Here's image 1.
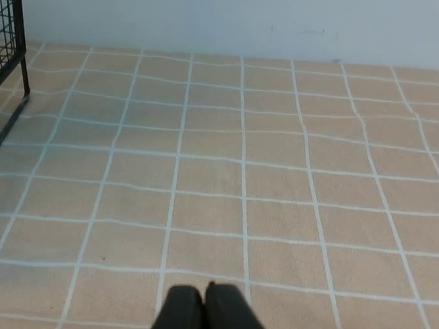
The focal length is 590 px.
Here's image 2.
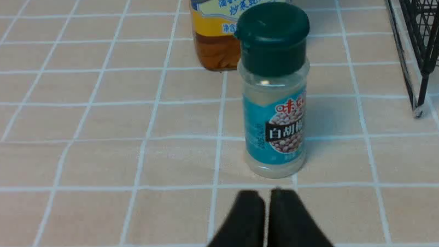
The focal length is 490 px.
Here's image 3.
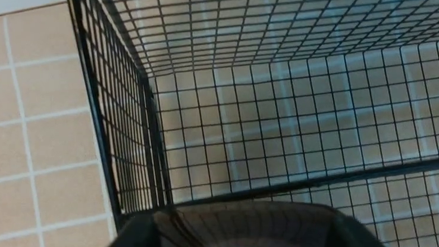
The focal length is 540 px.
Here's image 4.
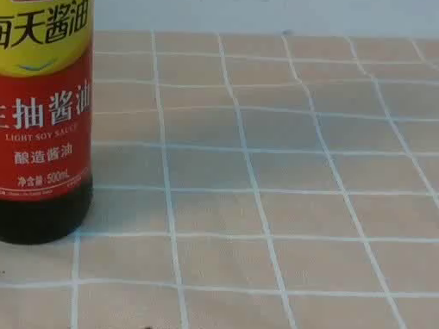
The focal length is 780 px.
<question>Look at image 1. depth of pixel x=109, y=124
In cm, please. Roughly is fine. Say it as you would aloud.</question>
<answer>forty-six centimetres</answer>
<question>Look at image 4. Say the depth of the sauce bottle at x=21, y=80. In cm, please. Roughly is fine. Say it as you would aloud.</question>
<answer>thirty-one centimetres</answer>
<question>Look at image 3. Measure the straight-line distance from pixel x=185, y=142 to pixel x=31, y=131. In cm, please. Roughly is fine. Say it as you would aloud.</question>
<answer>eleven centimetres</answer>
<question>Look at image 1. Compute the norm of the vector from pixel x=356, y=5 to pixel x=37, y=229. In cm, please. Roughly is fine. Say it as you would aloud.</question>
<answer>thirty-six centimetres</answer>
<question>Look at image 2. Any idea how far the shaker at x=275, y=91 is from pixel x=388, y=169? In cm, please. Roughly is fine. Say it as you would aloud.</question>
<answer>ten centimetres</answer>
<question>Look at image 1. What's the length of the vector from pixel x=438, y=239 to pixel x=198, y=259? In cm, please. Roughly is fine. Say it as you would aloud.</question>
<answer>sixteen centimetres</answer>
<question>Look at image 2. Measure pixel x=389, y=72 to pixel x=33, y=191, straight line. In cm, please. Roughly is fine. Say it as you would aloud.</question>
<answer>twenty-six centimetres</answer>
